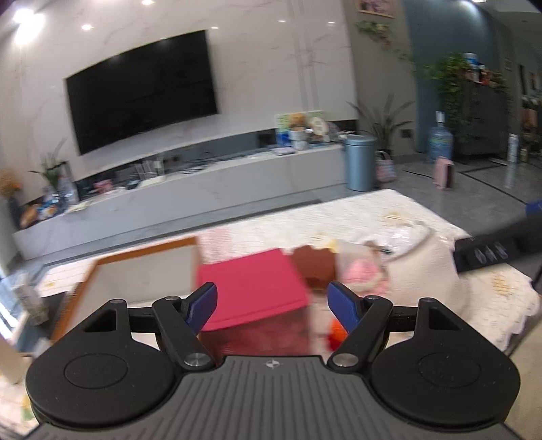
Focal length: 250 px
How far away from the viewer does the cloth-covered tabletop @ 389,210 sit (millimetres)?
602
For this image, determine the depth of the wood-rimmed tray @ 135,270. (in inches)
15.5
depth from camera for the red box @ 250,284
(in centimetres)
26.8
